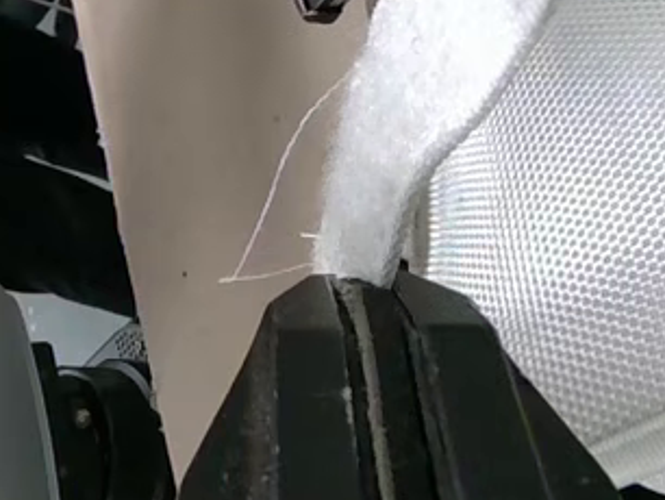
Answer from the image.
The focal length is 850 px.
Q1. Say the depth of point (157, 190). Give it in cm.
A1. 29.6 cm.

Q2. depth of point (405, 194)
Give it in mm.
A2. 90 mm.

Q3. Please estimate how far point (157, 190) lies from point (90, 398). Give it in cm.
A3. 12.8 cm.

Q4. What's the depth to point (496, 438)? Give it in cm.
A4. 6.5 cm.

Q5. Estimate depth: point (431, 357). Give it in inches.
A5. 2.8 in.

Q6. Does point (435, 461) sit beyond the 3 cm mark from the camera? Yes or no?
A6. Yes.

